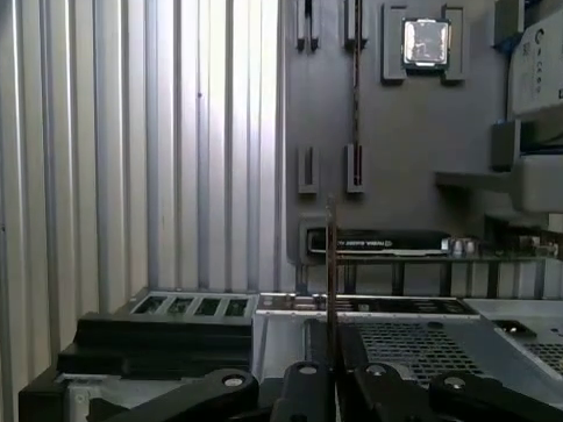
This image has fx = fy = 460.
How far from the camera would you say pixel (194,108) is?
Somewhere near 35.7 cm.
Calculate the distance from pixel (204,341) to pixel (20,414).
I get 8.4 cm.
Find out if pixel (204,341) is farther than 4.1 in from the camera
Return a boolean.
true
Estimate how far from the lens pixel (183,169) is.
36.1 cm.
